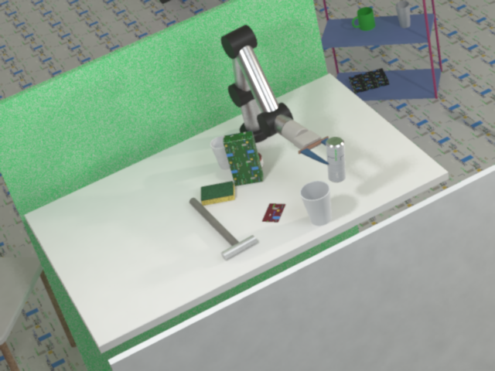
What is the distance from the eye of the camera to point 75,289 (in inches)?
133.30

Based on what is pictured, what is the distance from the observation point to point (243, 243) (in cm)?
335.0

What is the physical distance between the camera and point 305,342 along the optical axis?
3.151 metres

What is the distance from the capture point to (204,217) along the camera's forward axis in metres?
3.497

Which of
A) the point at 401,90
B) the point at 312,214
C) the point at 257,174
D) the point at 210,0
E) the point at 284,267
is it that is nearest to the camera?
the point at 312,214

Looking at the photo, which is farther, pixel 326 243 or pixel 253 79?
pixel 326 243

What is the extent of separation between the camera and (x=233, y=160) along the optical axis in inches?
139.66

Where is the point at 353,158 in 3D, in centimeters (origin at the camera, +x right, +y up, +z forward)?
(33.8, 8.5, 359.5)

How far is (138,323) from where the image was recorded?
10.547ft

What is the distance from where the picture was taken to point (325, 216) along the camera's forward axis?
3.352m

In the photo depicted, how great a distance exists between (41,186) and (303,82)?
99.6 cm

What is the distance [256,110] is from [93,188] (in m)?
0.602

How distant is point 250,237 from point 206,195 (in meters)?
0.273

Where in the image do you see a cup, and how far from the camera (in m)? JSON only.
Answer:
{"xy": [317, 202], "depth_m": 3.304}

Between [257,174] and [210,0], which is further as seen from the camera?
[210,0]

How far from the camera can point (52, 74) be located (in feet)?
20.517

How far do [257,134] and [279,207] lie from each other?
36.3 centimetres

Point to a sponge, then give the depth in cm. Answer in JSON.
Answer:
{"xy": [217, 193], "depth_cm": 355.9}

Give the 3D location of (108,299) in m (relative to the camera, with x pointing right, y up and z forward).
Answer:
(-0.407, -0.335, 3.320)
